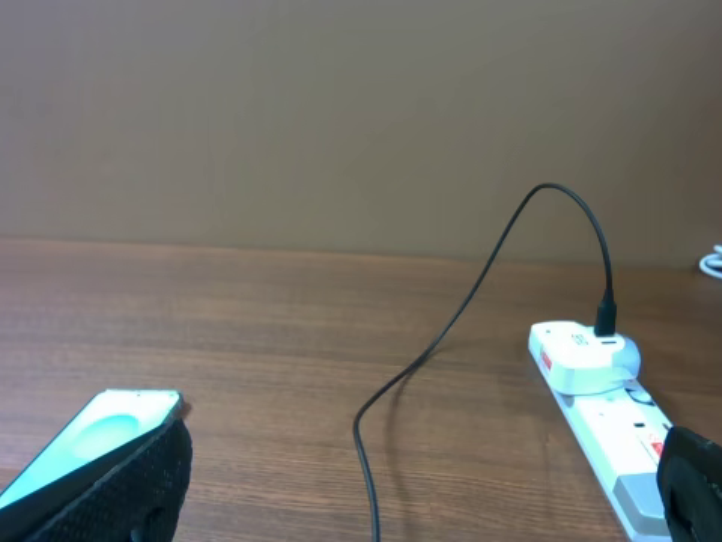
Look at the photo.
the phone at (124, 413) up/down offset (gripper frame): down 17.1 cm
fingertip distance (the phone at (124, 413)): 34.8 cm
